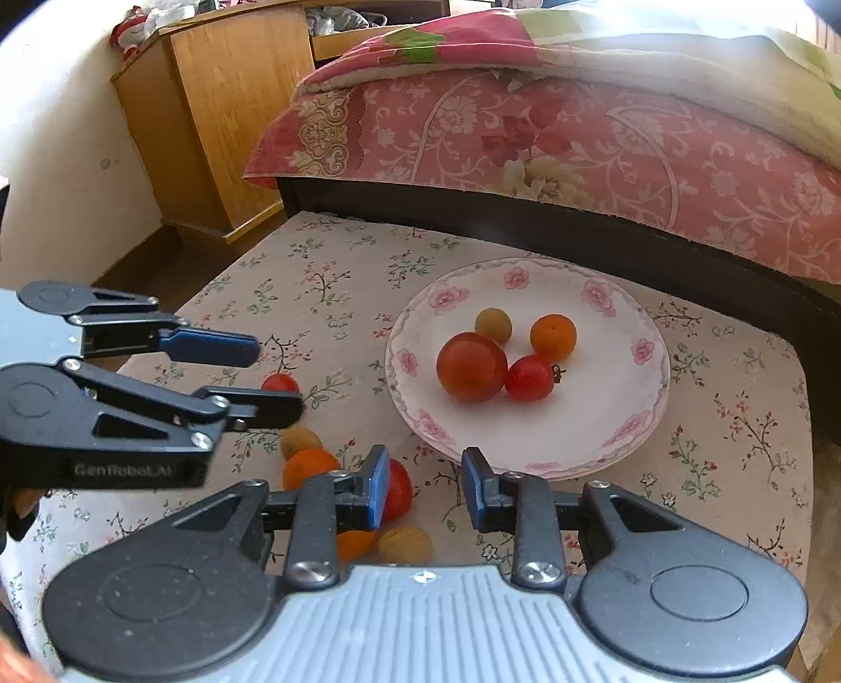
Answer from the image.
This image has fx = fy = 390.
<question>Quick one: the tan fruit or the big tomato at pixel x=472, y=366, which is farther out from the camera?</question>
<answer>The big tomato</answer>
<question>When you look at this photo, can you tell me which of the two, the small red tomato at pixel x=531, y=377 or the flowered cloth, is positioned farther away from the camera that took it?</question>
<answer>The flowered cloth</answer>
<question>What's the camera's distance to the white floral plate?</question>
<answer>238 mm</answer>
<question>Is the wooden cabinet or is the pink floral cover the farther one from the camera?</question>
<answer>The wooden cabinet</answer>
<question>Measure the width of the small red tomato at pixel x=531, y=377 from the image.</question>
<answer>31 mm</answer>
